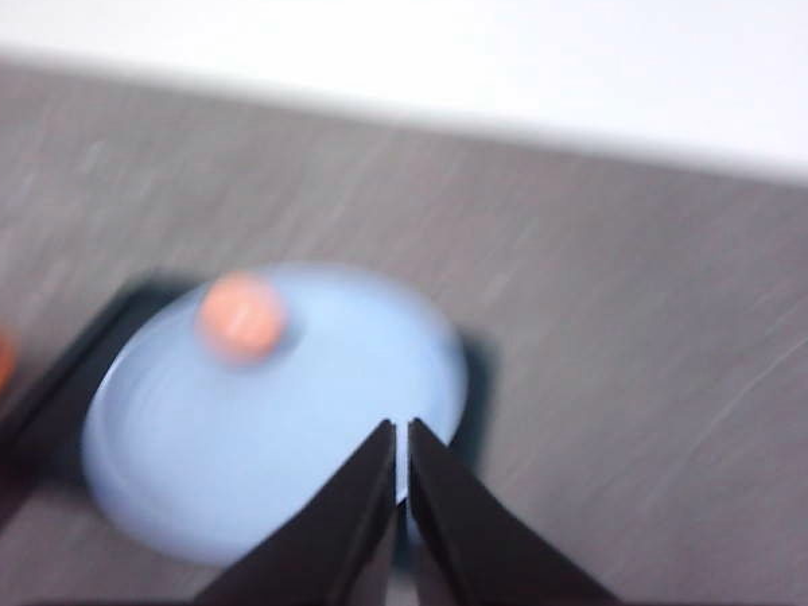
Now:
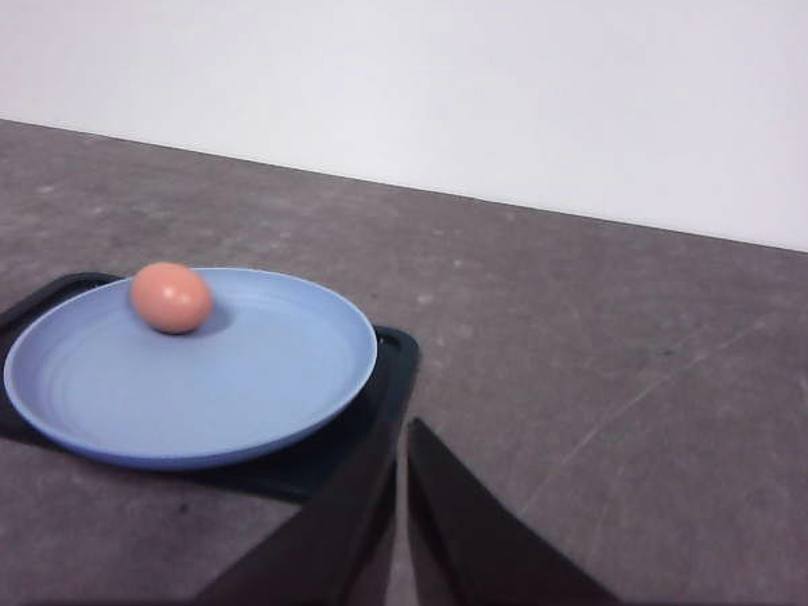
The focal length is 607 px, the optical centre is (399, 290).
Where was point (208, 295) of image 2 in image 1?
[281, 313]
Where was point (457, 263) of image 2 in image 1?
[528, 231]
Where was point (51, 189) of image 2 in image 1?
[100, 147]
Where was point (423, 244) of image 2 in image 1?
[491, 206]
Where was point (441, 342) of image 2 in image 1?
[517, 344]
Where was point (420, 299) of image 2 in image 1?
[494, 283]
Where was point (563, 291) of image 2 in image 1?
[644, 266]
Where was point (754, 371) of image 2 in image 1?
out of view
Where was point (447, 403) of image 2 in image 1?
[529, 425]
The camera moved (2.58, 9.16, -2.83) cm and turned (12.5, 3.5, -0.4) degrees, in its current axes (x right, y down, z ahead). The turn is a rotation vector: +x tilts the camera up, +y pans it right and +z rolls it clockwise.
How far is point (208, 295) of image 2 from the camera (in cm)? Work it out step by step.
Match in image 1: (281, 313)
Lens distortion: small
With the camera's turn undone = (281, 313) rotated by (-12.5, -3.5, 0.4) degrees = (237, 449)
Parallax in y = 449 − 295 = 154 px
Pixels from centre = 449 − 290 = 159 px
Depth = (focal length × move down − pixels from centre × move ahead) ÷ parallax = (607 × 9.16 − 159 × (-2.83)) ÷ 154 = (5560.12 − (-449.97)) ÷ 154 = 6010.09 ÷ 154 = 39.0 cm
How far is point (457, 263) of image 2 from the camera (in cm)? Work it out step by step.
Match in image 1: (528, 231)
Lens distortion: small
With the camera's turn undone = (528, 231) rotated by (-12.5, -3.5, 0.4) degrees = (490, 365)
Parallax in y = 365 − 263 = 102 px
Pixels from centre = 365 − 290 = 75 px
Depth = (focal length × move down − pixels from centre × move ahead) ÷ parallax = (607 × 9.16 − 75 × (-2.83)) ÷ 102 = (5560.12 − (-212.25)) ÷ 102 = 5772.37 ÷ 102 = 56.6 cm
